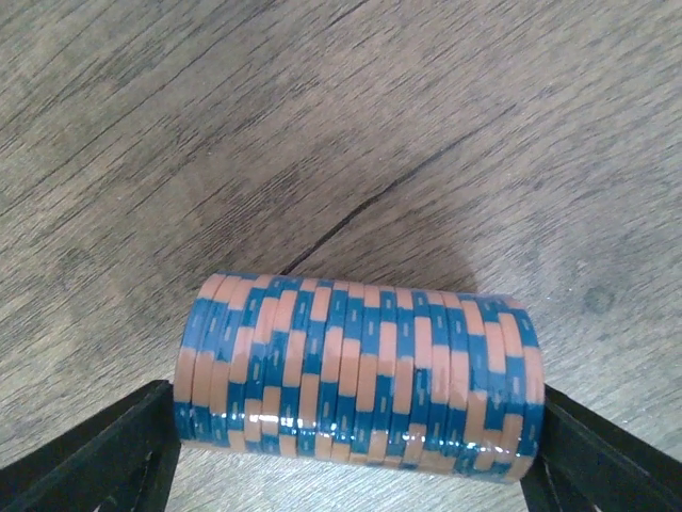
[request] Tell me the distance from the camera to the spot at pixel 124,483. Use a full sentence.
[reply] The spot at pixel 124,483 lies at roughly 0.079 meters from the camera.
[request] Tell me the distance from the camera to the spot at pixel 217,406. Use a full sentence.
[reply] The spot at pixel 217,406 lies at roughly 0.076 meters from the camera.
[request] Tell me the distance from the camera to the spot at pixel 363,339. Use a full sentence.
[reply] The spot at pixel 363,339 lies at roughly 0.078 meters from the camera.
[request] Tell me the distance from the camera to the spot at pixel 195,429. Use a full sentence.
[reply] The spot at pixel 195,429 lies at roughly 0.078 meters from the camera.
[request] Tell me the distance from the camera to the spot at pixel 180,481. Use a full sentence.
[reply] The spot at pixel 180,481 lies at roughly 0.126 meters from the camera.
